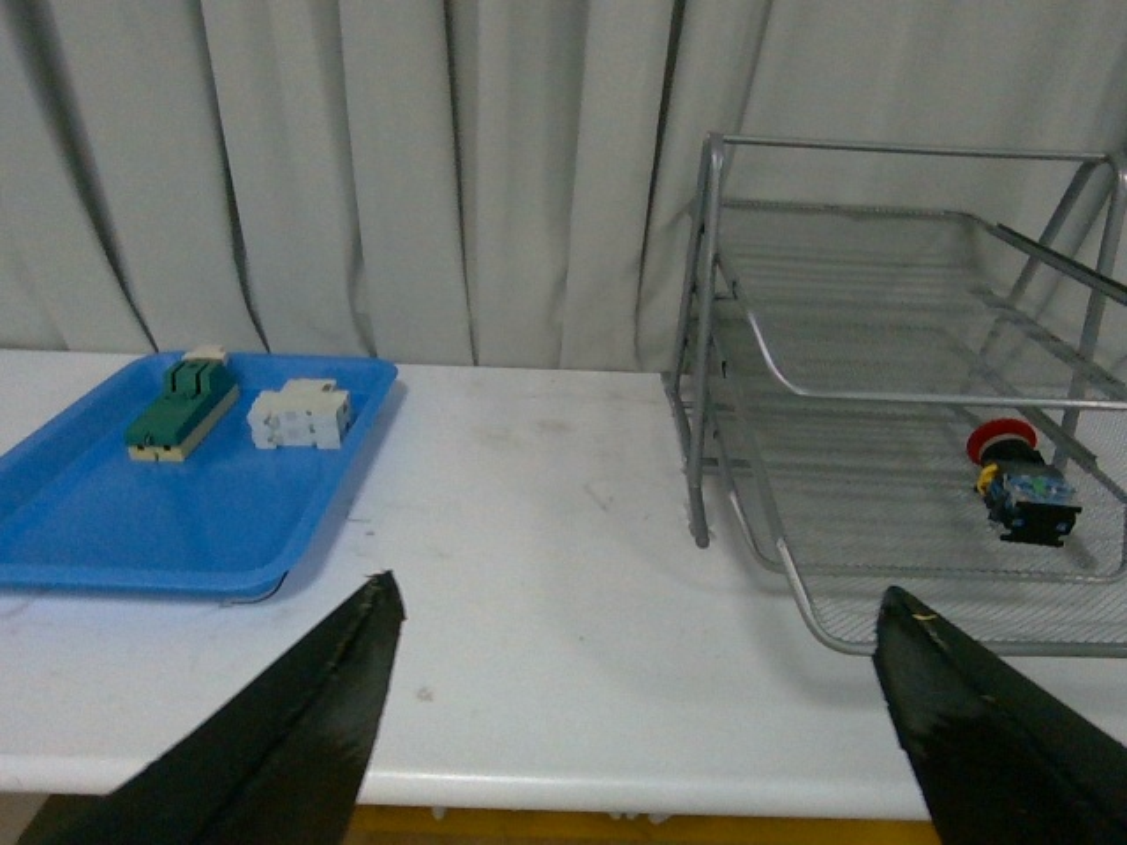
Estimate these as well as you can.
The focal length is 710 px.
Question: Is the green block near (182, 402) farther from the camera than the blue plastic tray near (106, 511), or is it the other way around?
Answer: green block

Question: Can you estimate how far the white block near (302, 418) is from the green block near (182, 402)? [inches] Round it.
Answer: 4

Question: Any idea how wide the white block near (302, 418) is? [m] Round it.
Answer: 0.08

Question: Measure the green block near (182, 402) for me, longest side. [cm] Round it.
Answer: 12

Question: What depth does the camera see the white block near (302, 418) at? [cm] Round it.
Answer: 59

